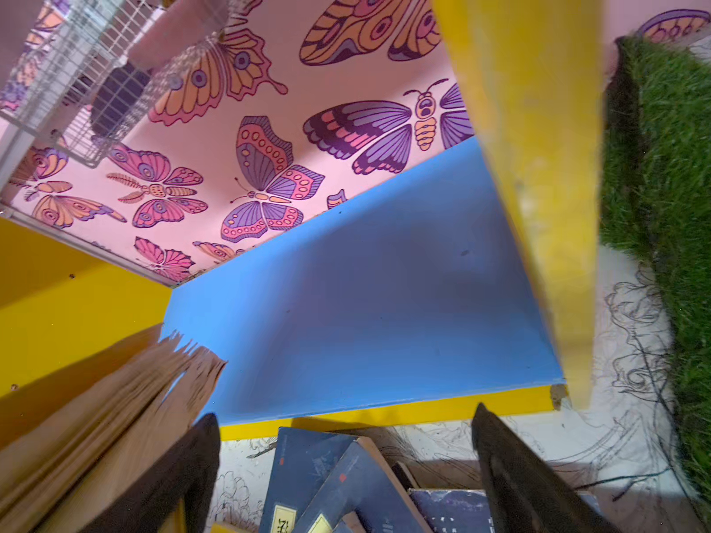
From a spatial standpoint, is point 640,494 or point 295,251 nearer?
point 640,494

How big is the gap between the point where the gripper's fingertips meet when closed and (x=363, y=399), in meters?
0.141

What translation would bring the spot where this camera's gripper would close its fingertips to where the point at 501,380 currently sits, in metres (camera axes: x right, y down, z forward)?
(0.091, 0.015, 0.089)

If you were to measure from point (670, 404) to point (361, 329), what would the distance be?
0.813 feet

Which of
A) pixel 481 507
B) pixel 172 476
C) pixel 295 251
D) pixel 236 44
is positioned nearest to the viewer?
pixel 172 476

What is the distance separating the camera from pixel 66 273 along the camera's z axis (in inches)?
14.75

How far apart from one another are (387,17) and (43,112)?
514mm

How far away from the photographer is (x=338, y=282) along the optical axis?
292mm

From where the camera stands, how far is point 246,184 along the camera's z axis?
57.0 cm

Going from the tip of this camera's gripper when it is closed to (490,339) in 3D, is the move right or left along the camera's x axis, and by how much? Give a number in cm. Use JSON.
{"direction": "right", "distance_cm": 9.0}

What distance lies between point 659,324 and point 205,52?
568mm

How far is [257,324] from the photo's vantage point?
0.333 metres

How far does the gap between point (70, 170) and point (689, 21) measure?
3.107 ft

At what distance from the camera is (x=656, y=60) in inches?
11.31

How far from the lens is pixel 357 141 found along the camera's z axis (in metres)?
0.499

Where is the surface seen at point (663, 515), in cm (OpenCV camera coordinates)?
(22.0, 16.6, 22.5)

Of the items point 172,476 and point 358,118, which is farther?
point 358,118

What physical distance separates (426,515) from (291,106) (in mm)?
496

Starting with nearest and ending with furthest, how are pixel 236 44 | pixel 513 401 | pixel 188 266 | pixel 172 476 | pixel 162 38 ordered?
pixel 172 476, pixel 162 38, pixel 513 401, pixel 236 44, pixel 188 266

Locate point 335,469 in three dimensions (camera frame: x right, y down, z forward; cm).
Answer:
(-2.1, 19.7, 31.4)

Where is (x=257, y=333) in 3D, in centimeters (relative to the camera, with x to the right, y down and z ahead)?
(-10.8, 6.9, 32.8)

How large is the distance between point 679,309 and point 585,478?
147 mm

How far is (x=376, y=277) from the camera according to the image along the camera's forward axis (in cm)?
27.0

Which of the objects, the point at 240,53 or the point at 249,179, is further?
the point at 249,179

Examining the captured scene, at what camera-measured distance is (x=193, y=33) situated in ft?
0.747

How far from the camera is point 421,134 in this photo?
1.609ft

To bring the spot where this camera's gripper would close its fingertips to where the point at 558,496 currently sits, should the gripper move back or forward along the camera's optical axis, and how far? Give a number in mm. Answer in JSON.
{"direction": "back", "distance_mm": 31}
